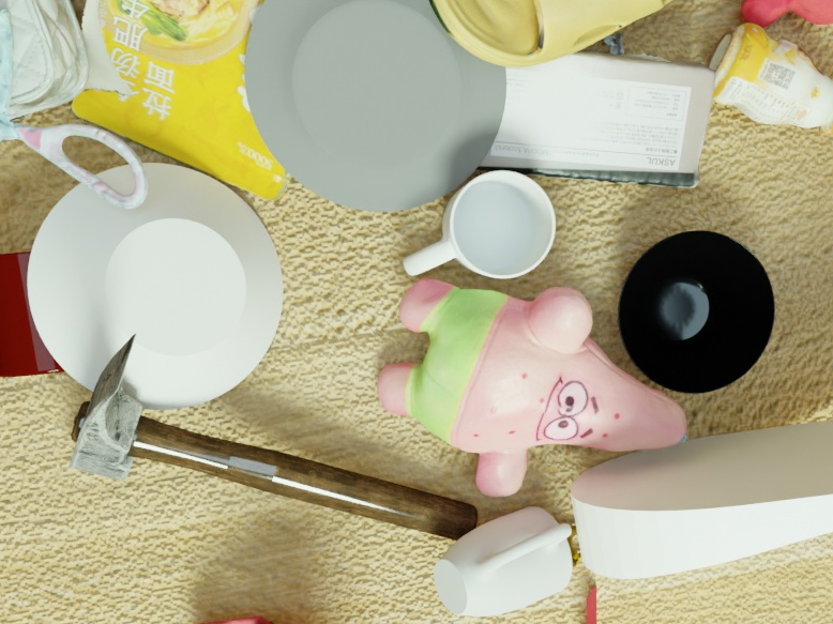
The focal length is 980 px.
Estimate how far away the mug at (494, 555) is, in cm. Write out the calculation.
Opposite edges: (434, 585), (572, 532)
True size ≈ 11.1 cm
Apparent size = sqrt((572 - 434)^2 + (585 - 532)^2) = 148 px
Depth = focal length * true size / apparent size = 980 * 11.1 / 148 = 73.5 cm
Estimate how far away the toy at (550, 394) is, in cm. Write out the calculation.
Opposite edges: (380, 403), (677, 403)
True size ≈ 22.2 cm
Apparent size = 677 - 380 = 297 px
Depth = focal length * true size / apparent size = 980 * 22.2 / 297 = 73.3 cm
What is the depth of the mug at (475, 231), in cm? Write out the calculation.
Opposite edges: (405, 257), (545, 257)
True size ≈ 10.3 cm
Apparent size = 545 - 405 = 140 px
Depth = focal length * true size / apparent size = 980 * 10.3 / 140 = 72.1 cm
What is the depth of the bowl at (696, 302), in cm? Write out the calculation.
Opposite edges: (696, 230), (696, 393)
True size ≈ 12.8 cm
Apparent size = 393 - 230 = 163 px
Depth = focal length * true size / apparent size = 980 * 12.8 / 163 = 77.0 cm
